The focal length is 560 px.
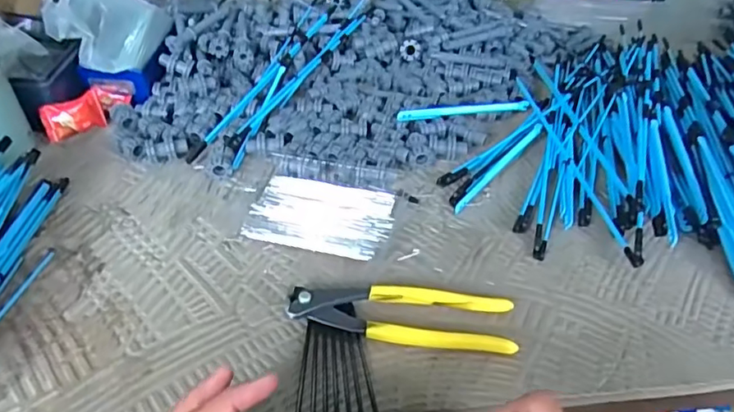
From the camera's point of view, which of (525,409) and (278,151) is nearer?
(525,409)

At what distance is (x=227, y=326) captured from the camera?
418 millimetres

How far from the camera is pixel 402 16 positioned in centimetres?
71.4

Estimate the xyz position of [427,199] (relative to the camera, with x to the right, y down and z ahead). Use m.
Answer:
(0.056, -0.006, 0.517)

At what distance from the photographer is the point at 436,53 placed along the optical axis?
657 millimetres

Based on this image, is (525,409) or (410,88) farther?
(410,88)

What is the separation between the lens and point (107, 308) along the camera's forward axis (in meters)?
0.427

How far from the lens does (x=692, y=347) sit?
405 mm

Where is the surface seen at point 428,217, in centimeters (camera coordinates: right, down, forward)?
(5.4, 1.1, 49.9)

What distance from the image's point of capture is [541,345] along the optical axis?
1.335ft

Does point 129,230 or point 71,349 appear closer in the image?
point 71,349

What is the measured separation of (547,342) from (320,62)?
1.291 ft

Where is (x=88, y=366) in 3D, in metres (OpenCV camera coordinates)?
(-0.195, 0.112, 0.392)

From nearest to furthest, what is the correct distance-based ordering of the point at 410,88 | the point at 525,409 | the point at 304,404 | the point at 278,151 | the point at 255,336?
the point at 525,409, the point at 304,404, the point at 255,336, the point at 278,151, the point at 410,88

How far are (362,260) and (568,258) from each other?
0.172 m

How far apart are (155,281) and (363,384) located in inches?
7.39

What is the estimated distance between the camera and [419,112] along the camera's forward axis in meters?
0.572

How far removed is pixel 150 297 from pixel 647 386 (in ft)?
1.200

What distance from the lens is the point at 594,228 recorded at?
48.2 cm

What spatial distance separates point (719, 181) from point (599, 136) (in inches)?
4.44

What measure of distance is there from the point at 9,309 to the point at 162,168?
180 millimetres

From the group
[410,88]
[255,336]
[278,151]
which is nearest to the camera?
[255,336]

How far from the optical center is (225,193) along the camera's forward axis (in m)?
0.523
